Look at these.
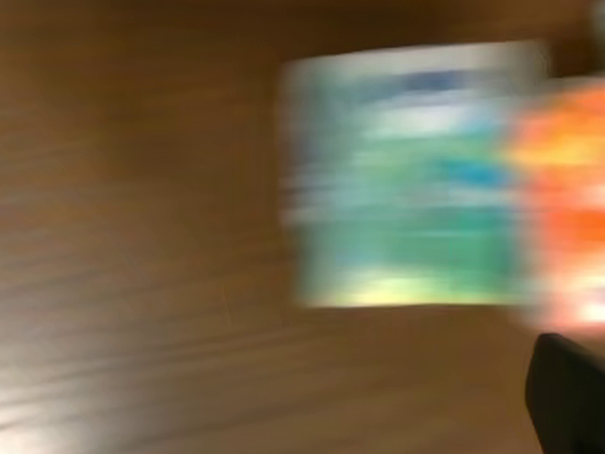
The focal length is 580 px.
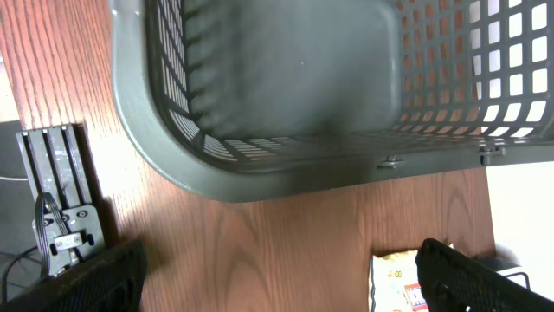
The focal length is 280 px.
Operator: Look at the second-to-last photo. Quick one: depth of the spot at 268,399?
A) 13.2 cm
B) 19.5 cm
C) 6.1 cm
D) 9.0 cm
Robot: B
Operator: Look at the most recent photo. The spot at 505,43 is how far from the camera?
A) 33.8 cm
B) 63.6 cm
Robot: A
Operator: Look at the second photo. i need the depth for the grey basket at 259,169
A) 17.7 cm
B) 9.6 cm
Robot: A
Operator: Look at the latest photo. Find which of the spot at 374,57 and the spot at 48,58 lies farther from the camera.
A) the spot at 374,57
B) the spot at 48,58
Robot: A
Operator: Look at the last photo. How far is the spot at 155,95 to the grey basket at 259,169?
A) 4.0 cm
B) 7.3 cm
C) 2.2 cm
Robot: B
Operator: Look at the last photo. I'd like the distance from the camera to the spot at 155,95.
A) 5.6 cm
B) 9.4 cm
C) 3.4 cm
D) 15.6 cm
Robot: D
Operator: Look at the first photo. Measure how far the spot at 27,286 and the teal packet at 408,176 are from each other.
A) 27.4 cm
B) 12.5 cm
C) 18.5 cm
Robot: B
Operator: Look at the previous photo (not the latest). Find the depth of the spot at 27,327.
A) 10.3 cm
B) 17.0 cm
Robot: B
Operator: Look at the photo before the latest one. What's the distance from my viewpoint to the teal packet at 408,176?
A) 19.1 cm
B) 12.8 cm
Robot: A
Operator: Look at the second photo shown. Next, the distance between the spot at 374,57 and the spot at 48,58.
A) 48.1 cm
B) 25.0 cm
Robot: A
